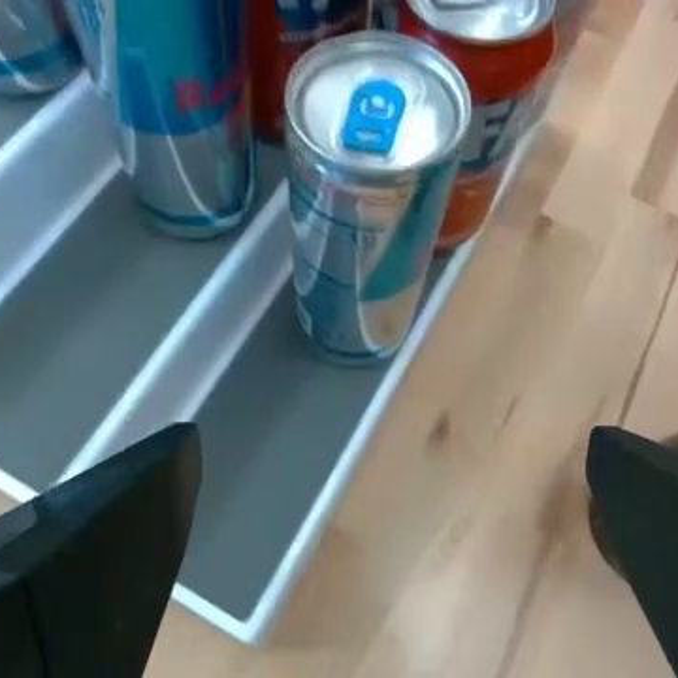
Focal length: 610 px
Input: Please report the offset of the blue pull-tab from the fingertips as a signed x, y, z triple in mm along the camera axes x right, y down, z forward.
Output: [1, -86, 58]
